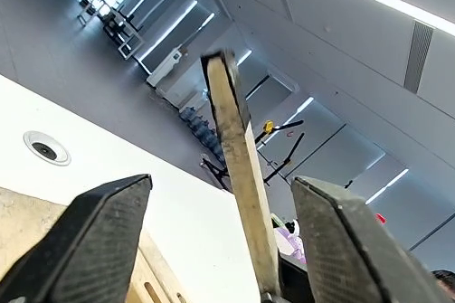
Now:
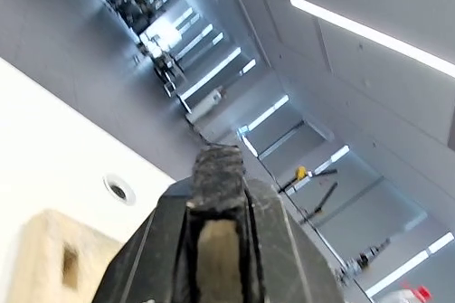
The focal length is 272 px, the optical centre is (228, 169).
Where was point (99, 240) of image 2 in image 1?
[9, 199]
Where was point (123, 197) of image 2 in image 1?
[52, 157]
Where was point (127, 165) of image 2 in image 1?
[55, 124]
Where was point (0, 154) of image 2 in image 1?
out of view
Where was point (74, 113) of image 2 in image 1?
out of view
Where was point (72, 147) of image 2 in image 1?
out of view
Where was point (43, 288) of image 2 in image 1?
out of view
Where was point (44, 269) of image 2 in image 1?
out of view
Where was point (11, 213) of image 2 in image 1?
out of view
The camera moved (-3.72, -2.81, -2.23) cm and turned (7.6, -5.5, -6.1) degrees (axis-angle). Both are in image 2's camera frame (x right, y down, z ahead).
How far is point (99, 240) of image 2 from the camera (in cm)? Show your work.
In image 1: (9, 199)
Lens distortion: small
Corrected for the turn = (9, 199) rotated by (-7.6, 5.5, 6.1) degrees = (42, 212)
Disparity in x = 42 - 99 = -57 px
Pixels from centre = 42 - 228 = -186 px
Depth = (focal length * move right - pixels from centre * move ahead) / disparity = (272 * (-3.72) - (-186) * (-2.23)) / (-57) = (-1011.84 - 414.78) / (-57) = -1426.62 / (-57) = 25.0 cm
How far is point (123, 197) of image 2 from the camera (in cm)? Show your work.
In image 1: (52, 157)
Lens distortion: small
Corrected for the turn = (52, 157) rotated by (-7.6, 5.5, 6.1) degrees = (87, 176)
Disparity in x = 87 - 123 = -36 px
Pixels from centre = 87 - 228 = -141 px
Depth = (focal length * move right - pixels from centre * move ahead) / disparity = (272 * (-3.72) - (-141) * (-2.23)) / (-36) = (-1011.84 - 314.43) / (-36) = -1326.27 / (-36) = 36.8 cm
